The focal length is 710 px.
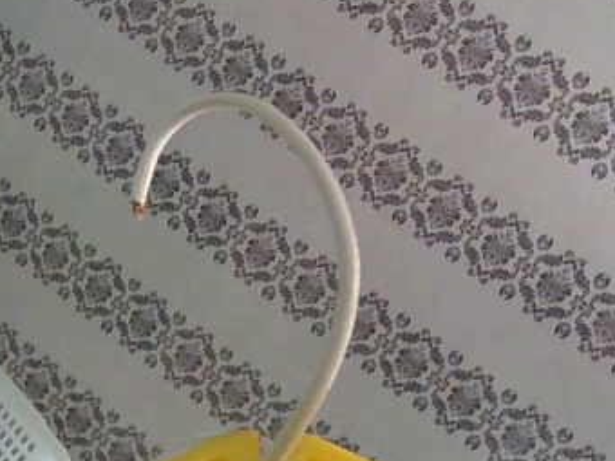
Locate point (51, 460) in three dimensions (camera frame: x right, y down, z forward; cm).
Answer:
(-22.7, 20.4, 62.1)

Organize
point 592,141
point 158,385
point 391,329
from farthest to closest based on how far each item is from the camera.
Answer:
point 158,385
point 391,329
point 592,141

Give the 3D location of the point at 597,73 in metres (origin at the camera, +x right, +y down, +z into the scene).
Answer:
(0.253, -0.138, 0.634)

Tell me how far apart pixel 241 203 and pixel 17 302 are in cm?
27.4

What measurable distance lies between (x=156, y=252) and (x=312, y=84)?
0.753 ft

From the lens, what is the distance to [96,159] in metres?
0.720

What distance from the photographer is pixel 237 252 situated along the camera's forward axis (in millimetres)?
703

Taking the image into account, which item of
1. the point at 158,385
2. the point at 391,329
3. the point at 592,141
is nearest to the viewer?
the point at 592,141

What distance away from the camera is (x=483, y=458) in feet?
2.240

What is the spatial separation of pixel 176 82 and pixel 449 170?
0.913 ft

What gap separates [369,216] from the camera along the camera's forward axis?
2.228ft

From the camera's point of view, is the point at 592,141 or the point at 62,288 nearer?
the point at 592,141

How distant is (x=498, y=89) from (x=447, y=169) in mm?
84

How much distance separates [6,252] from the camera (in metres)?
0.747

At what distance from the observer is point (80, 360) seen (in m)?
0.743

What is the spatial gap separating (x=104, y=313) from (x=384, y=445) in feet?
1.025

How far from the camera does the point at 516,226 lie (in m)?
0.658

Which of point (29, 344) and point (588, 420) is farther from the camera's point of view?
point (29, 344)

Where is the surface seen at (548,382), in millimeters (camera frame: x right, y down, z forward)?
(219, 138, 667)

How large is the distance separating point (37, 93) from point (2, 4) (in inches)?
3.97

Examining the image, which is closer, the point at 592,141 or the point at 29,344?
the point at 592,141

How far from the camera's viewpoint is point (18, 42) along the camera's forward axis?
0.721 m

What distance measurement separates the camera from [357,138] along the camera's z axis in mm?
674
